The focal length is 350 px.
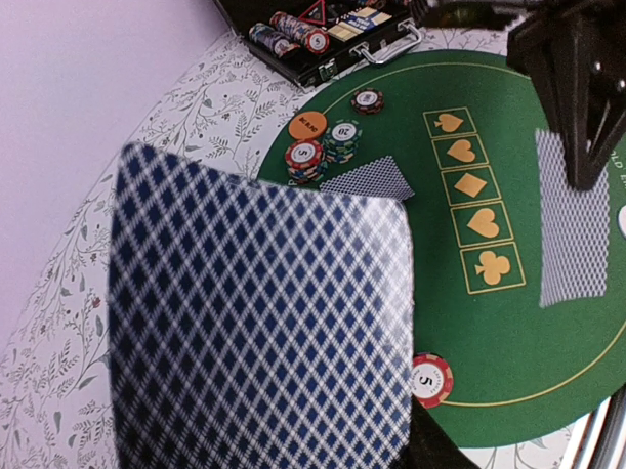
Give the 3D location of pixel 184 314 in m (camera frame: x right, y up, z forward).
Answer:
(-0.020, -0.013, 0.051)

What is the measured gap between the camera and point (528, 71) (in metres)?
0.159

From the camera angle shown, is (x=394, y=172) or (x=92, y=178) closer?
(x=394, y=172)

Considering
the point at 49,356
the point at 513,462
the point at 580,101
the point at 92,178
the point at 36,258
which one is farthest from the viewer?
the point at 92,178

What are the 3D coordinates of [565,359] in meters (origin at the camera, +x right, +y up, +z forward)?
(0.213, -0.107, 0.230)

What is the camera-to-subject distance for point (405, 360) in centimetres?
6.9

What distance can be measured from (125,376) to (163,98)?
0.633m

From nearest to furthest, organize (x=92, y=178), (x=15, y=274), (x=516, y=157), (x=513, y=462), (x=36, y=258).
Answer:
(x=513, y=462)
(x=516, y=157)
(x=15, y=274)
(x=36, y=258)
(x=92, y=178)

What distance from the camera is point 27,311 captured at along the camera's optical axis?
423 mm

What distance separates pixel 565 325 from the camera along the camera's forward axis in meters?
0.242

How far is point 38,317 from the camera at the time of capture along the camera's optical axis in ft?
1.341

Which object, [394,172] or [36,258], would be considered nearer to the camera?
[394,172]

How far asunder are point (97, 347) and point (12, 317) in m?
0.234

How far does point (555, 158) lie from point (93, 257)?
0.522 m

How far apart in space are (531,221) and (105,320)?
49.1 cm

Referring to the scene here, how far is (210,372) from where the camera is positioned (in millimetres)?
52

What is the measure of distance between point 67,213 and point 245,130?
1.078 ft

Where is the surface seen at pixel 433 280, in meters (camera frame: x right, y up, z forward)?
(0.107, -0.041, 0.296)

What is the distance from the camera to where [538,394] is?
225 millimetres

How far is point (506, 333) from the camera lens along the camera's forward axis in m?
0.257

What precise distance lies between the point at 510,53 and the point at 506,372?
0.238 metres

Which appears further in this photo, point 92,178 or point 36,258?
point 92,178

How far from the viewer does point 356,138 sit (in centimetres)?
35.8
